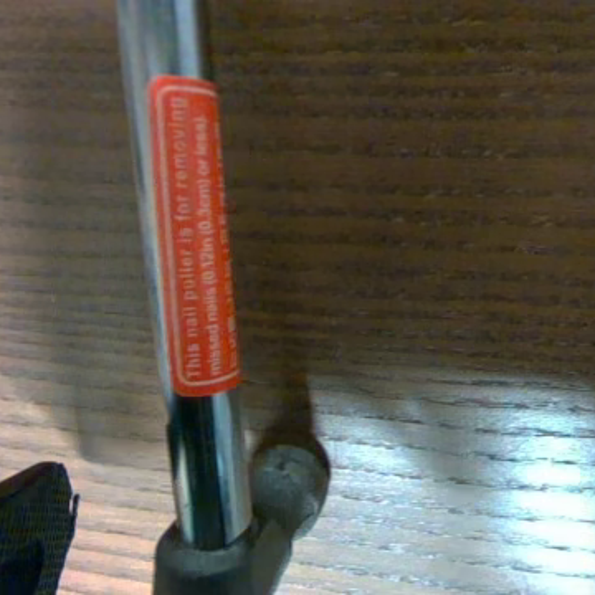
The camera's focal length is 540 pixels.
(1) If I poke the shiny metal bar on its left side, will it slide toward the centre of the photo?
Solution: yes
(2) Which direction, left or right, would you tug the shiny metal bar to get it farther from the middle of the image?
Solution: left
